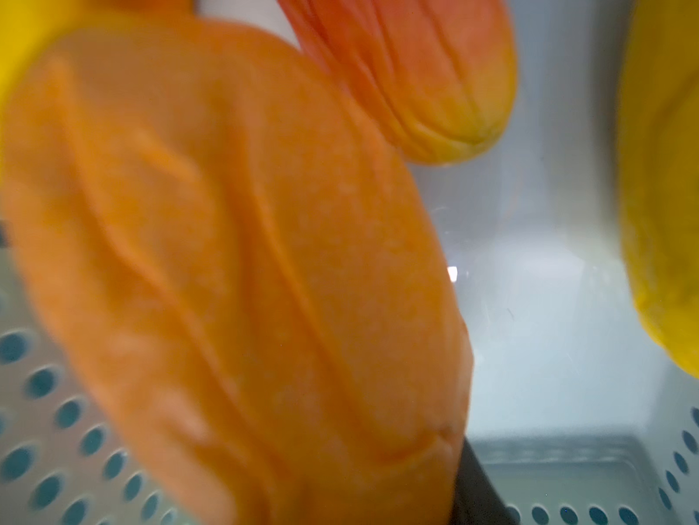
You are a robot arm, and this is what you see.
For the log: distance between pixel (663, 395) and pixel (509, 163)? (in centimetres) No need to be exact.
13 cm
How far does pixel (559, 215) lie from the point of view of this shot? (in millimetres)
97 mm
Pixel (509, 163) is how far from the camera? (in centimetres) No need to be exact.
9 cm
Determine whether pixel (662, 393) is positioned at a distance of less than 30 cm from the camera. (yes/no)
yes
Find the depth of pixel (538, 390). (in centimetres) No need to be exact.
14 cm
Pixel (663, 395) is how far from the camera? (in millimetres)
122 mm
